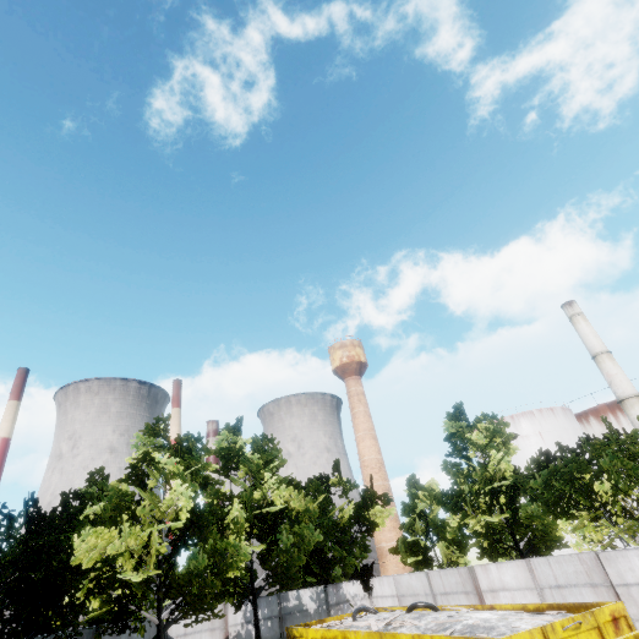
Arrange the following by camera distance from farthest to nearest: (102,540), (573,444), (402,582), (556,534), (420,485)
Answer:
(573,444)
(420,485)
(402,582)
(556,534)
(102,540)

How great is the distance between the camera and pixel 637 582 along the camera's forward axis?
43.9 feet

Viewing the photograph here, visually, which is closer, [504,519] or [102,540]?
[102,540]

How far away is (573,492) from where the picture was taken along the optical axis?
1692cm

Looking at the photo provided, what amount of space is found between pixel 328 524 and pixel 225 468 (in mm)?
8887

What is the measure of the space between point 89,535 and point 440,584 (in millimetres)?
16030

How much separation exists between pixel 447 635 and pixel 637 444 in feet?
40.9

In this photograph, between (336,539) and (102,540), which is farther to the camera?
(336,539)

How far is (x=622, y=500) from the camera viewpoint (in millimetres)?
16818

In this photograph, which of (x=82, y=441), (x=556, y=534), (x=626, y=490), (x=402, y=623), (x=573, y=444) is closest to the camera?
(x=402, y=623)

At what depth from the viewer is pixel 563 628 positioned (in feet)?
33.8

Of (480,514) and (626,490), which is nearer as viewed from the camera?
(626,490)

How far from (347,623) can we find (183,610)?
22.3 ft

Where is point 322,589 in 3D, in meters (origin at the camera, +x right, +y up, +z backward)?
(0.05, -15.22, -22.87)

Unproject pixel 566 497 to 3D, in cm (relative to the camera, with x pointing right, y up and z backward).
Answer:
(1035, -754, -1771)

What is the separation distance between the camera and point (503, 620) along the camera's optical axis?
39.0ft

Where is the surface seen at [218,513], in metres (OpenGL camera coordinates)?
(-4.49, -8.48, -17.26)

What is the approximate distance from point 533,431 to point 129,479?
48319 millimetres

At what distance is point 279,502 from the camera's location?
18.5m

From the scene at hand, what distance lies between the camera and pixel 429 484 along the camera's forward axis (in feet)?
92.3

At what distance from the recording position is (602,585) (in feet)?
47.0

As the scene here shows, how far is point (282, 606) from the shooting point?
70.3 ft

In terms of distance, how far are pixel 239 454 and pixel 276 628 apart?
942 cm
